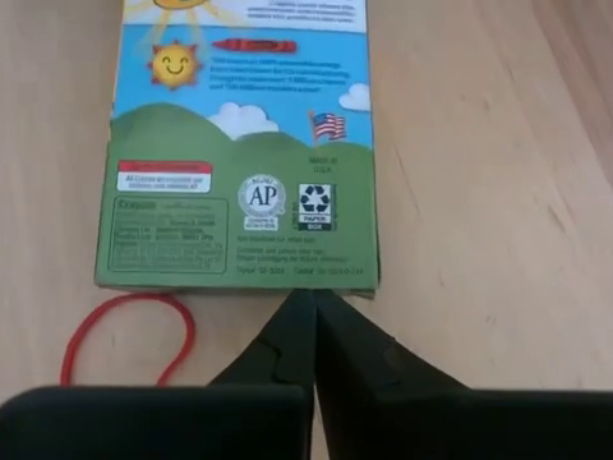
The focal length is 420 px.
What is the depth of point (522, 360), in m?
0.13
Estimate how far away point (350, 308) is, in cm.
9.0
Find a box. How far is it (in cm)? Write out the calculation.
Location: (238, 208)
Endpoints: (109, 145), (372, 145)
Size in pixels = 372 - 109 = 263 px
True size ≈ 7.1 cm
Depth = focal length · true size / size in pixels = 420 · 7.1 / 263 = 11.3 cm
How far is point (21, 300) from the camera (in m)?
0.13
